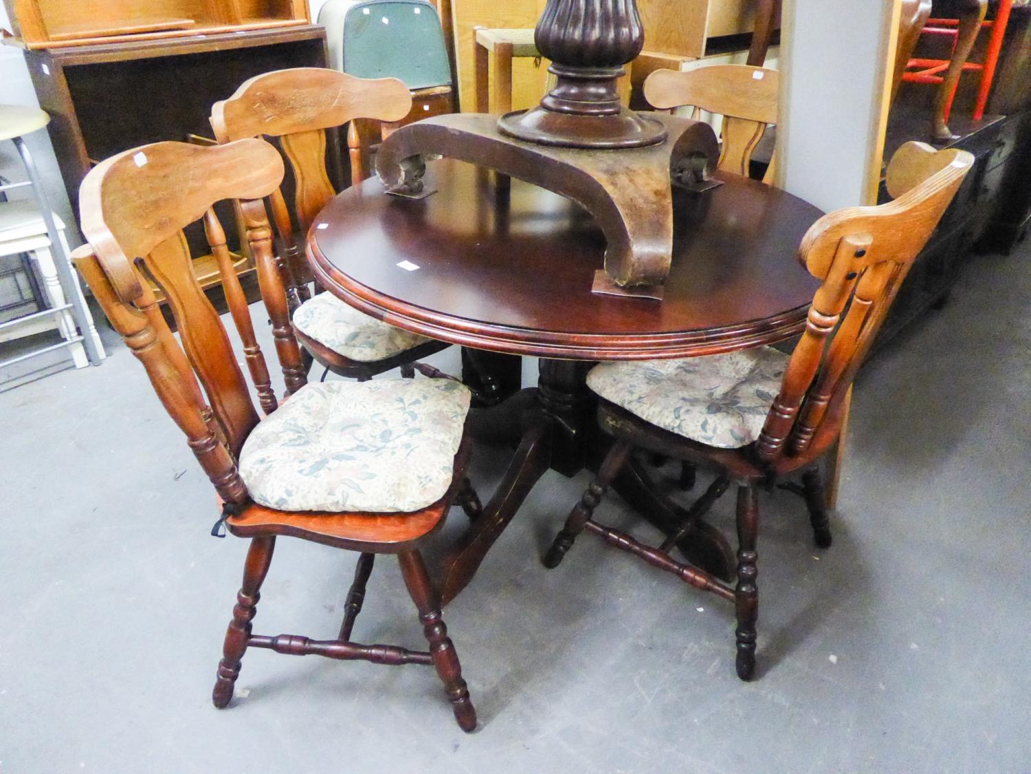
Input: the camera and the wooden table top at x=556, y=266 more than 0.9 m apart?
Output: yes
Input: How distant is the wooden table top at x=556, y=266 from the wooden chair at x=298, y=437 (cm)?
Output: around 54.3 cm
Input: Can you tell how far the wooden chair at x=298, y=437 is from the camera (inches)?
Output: around 62.1 in
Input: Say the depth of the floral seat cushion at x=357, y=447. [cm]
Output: around 154.8 cm
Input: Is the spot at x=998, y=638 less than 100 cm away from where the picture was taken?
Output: no
